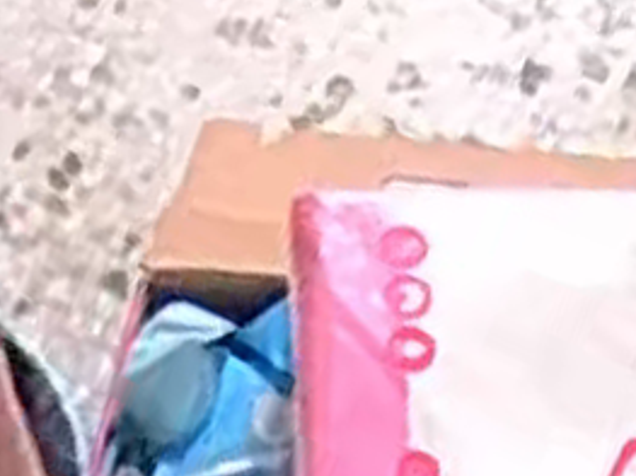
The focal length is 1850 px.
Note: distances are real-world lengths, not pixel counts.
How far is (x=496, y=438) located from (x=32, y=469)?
0.842 feet

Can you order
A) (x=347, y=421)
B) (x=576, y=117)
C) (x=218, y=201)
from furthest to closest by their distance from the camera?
1. (x=576, y=117)
2. (x=218, y=201)
3. (x=347, y=421)

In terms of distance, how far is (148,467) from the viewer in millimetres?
937

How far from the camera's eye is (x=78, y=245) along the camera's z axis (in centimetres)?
132.5

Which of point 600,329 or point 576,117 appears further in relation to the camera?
point 576,117

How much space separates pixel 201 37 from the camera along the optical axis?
1.39 meters

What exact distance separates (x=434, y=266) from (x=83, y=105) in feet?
1.91

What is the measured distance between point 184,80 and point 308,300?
548 millimetres

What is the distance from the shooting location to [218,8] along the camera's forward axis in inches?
55.07

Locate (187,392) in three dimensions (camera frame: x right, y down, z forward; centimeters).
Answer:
(-6.7, 7.9, 94.6)

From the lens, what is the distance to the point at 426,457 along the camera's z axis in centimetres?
82.8

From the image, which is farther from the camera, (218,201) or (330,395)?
(218,201)

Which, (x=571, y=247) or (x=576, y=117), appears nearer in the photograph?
(x=571, y=247)

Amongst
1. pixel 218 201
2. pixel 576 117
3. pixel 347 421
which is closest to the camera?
pixel 347 421

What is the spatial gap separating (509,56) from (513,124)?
5.3 centimetres

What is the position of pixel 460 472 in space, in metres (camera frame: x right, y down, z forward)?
(0.064, 0.105, 0.827)

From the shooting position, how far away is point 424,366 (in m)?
0.84

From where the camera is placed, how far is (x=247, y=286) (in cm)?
97.2

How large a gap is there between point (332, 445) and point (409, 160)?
338mm

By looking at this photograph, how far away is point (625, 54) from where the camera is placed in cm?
137.3

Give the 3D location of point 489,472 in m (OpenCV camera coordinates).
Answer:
(0.076, 0.105, 0.827)

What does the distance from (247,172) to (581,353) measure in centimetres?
33.7

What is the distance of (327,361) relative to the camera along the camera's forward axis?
0.84m
